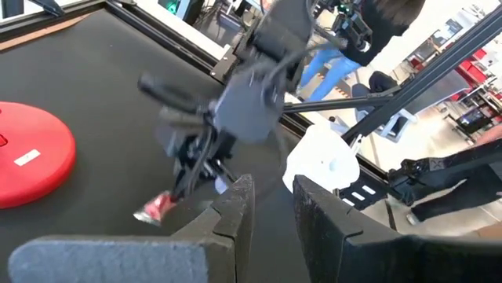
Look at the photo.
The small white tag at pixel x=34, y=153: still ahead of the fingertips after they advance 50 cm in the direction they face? no
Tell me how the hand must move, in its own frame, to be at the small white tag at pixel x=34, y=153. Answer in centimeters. The gripper should go 29.1 cm to the left, 6.7 cm down and 20.0 cm forward.
